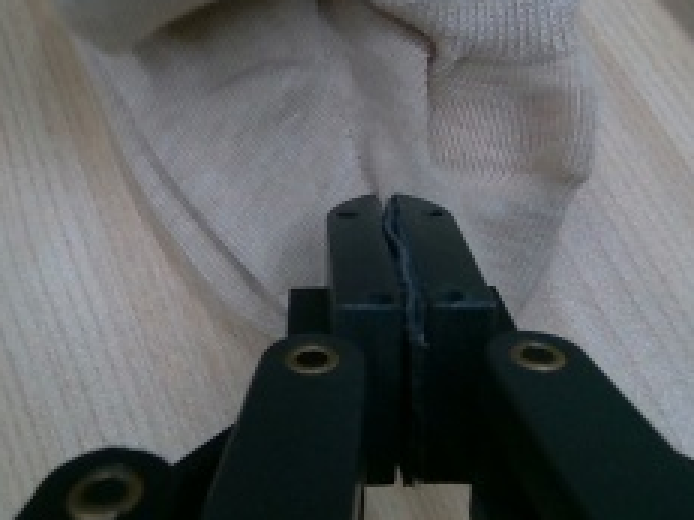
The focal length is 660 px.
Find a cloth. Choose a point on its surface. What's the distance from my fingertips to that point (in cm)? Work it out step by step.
Where the fingertips would meet: at (378, 245), depth ≈ 11.2 cm
Cloth: at (368, 67), depth ≈ 10.8 cm
Forward = object depth − fingertip depth = 10.8 − 11.2 = -0.4 cm
Right of the fingertips ≈ -0.2 cm
Down from the fingertips ≈ -3.0 cm
Distance = √(forward² + right² + down²) = √((-0.4)² + (-0.2)² + (-3.0)²) = 3.0 cm
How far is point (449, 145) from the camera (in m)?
0.105
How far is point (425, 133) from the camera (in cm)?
10.3
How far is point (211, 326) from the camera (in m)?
0.112
